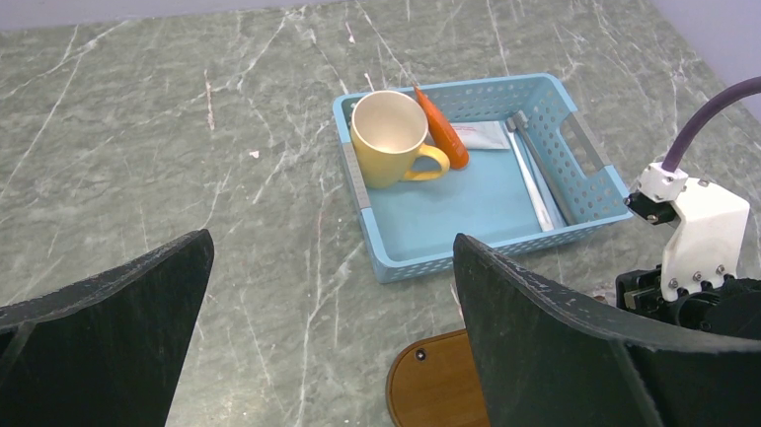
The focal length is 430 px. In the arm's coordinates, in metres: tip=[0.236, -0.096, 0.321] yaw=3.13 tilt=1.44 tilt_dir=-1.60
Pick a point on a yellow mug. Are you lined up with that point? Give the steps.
Yellow mug: pixel (388, 131)
Going straight down, the gripper lands at: (298, 376)
Gap right in the image ≈ 0.077 m
Gap up in the image ≈ 0.238 m
Image right, in the arm's axes = (cos(yaw), sin(yaw)) = (cos(3.13), sin(3.13)) = (-1.000, 0.012)
Image up, in the arm's axes = (-sin(yaw), cos(yaw)) = (-0.012, -1.000)
Move = gap right × image right + gap up × image up = 0.077 × (-1.000, 0.012) + 0.238 × (-0.012, -1.000) = (-0.080, -0.237) m
Target = tip + move = (0.236, -0.096) + (-0.080, -0.237) = (0.156, -0.333) m
Distance to move = √((-0.080)² + (-0.237)²) = 0.250 m
Lined up (within 0.02 m)? 0.250 ≥ 0.02, so no
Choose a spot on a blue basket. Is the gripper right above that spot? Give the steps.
Blue basket: pixel (473, 202)
Going straight down, the gripper lands at: (298, 376)
Gap right in the image ≈ 0.201 m
Gap up in the image ≈ 0.205 m
Image right, in the arm's axes = (cos(yaw), sin(yaw)) = (cos(3.13), sin(3.13)) = (-1.000, 0.012)
Image up, in the arm's axes = (-sin(yaw), cos(yaw)) = (-0.012, -1.000)
Move = gap right × image right + gap up × image up = 0.201 × (-1.000, 0.012) + 0.205 × (-0.012, -1.000) = (-0.203, -0.203) m
Target = tip + move = (0.236, -0.096) + (-0.203, -0.203) = (0.033, -0.299) m
Distance to move = √((-0.203)² + (-0.203)²) = 0.287 m
Lined up (within 0.02 m)? 0.287 ≥ 0.02, so no
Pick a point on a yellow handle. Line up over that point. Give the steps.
Yellow handle: pixel (428, 151)
Going straight down, the gripper lands at: (298, 376)
Gap right in the image ≈ 0.117 m
Gap up in the image ≈ 0.207 m
Image right, in the arm's axes = (cos(yaw), sin(yaw)) = (cos(3.13), sin(3.13)) = (-1.000, 0.012)
Image up, in the arm's axes = (-sin(yaw), cos(yaw)) = (-0.012, -1.000)
Move = gap right × image right + gap up × image up = 0.117 × (-1.000, 0.012) + 0.207 × (-0.012, -1.000) = (-0.119, -0.206) m
Target = tip + move = (0.236, -0.096) + (-0.119, -0.206) = (0.117, -0.302) m
Distance to move = √((-0.119)² + (-0.206)²) = 0.238 m
Lined up already (within 0.02 m)? 0.238 ≥ 0.02, so no
